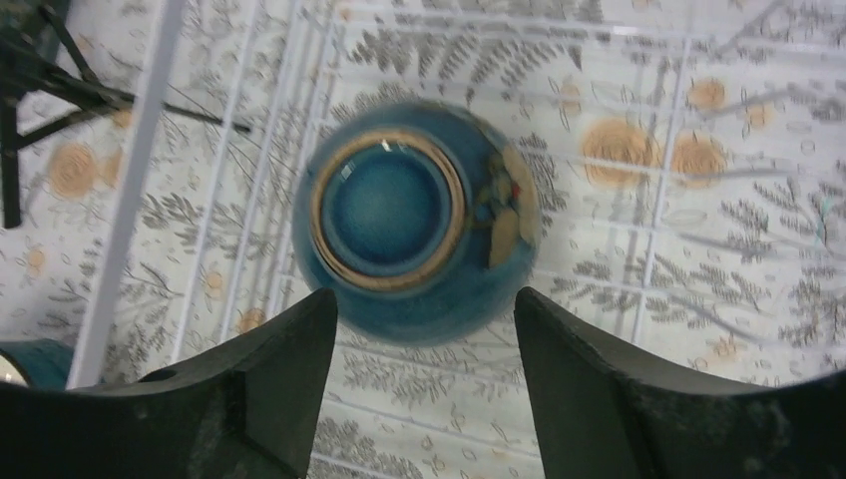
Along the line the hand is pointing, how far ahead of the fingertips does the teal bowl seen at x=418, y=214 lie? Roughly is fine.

Around 3 cm.

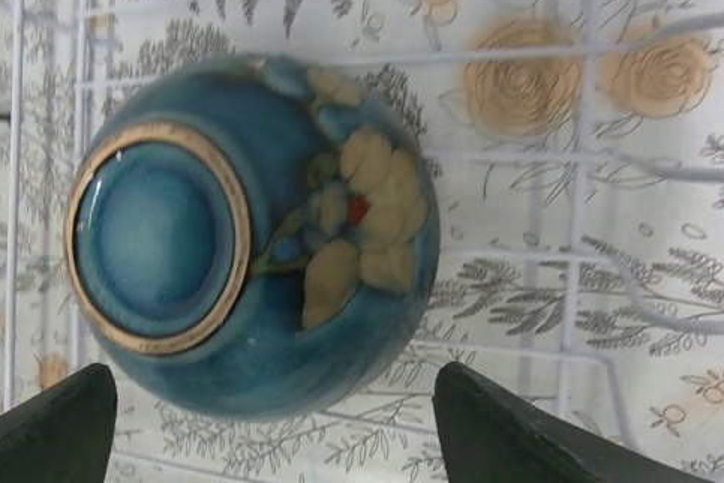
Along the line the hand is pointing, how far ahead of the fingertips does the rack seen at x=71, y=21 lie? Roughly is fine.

Around 20 cm.

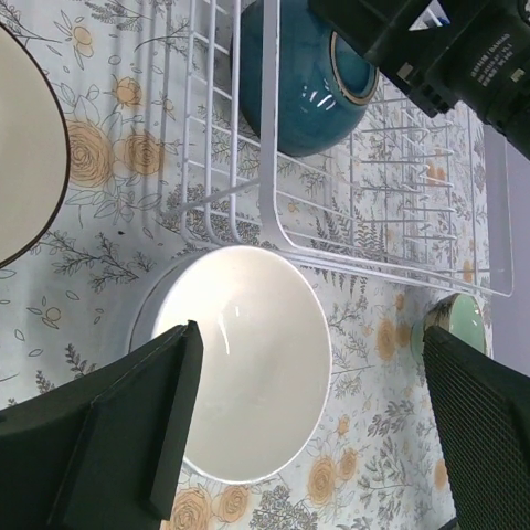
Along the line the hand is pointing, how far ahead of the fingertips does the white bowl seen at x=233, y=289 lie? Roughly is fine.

Around 8 cm.

